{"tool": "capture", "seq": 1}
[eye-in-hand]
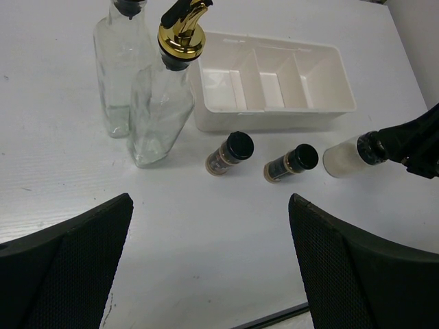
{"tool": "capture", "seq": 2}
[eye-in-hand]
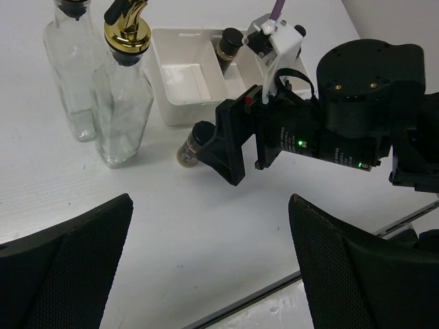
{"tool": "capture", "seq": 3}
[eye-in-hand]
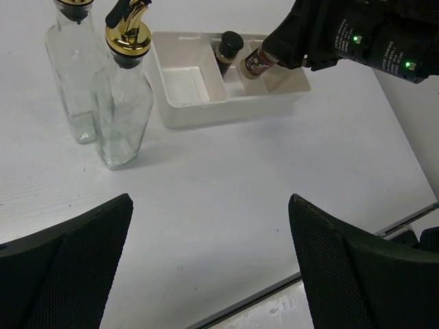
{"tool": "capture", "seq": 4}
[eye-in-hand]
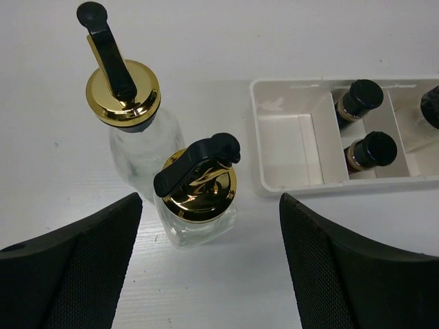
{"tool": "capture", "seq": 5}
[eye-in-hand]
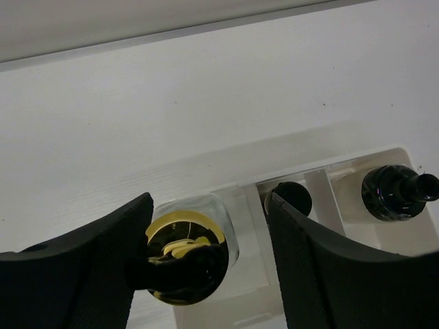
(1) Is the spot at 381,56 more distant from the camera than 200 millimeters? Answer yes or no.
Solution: Yes.
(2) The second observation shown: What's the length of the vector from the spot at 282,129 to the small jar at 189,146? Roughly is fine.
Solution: Roughly 169 millimeters.
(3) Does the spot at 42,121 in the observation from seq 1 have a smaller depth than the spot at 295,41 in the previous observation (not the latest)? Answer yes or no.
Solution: Yes.
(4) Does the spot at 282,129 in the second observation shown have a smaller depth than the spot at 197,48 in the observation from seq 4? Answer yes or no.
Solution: Yes.
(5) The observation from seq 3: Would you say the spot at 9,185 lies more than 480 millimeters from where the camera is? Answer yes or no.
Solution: No.
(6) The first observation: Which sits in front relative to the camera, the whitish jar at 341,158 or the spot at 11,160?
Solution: The spot at 11,160.
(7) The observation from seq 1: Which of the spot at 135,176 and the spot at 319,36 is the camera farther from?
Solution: The spot at 319,36.
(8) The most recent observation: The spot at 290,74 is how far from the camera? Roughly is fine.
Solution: Roughly 412 millimeters.
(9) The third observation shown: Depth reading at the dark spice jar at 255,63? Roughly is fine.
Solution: Roughly 419 millimeters.
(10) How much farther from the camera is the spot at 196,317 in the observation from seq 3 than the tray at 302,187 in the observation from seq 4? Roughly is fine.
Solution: 102 millimeters.
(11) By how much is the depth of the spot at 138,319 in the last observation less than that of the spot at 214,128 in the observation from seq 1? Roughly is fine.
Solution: 129 millimeters.
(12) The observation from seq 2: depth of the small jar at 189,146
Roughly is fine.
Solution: Roughly 405 millimeters.
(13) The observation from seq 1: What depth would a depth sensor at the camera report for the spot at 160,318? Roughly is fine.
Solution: Roughly 372 millimeters.
